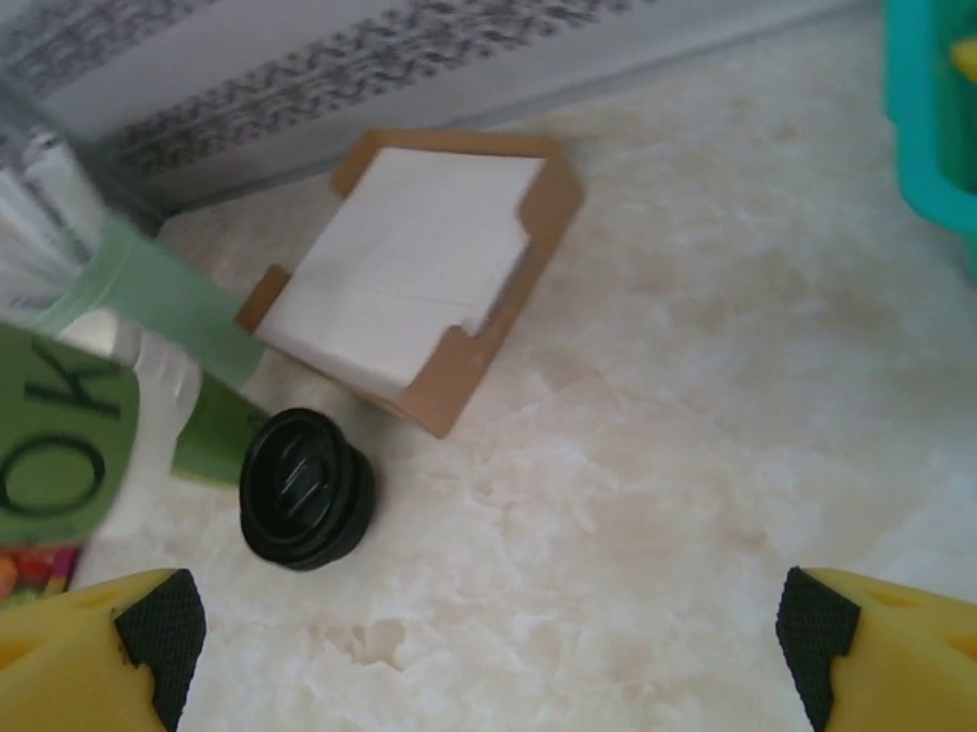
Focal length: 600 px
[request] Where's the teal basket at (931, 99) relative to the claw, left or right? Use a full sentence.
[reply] Horizontally, the teal basket at (931, 99) is offset from the gripper to the right.
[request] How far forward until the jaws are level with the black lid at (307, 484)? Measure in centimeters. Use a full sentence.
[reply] The approach depth from the fingertips to the black lid at (307, 484) is about 24.9 centimeters.
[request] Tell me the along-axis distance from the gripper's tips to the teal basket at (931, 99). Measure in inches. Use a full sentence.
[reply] The forward distance from the fingertips along the tool axis to the teal basket at (931, 99) is 7.1 inches.
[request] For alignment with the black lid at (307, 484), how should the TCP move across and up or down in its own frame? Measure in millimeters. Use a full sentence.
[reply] The in-plane displacement from the gripper axis to the black lid at (307, 484) amounts to 117 millimeters left and 161 millimeters down.
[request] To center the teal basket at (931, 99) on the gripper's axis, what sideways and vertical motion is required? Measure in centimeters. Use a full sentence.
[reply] To center the teal basket at (931, 99) on the tool axis, the gripper moves 17.0 centimeters right and 6.8 centimeters up.
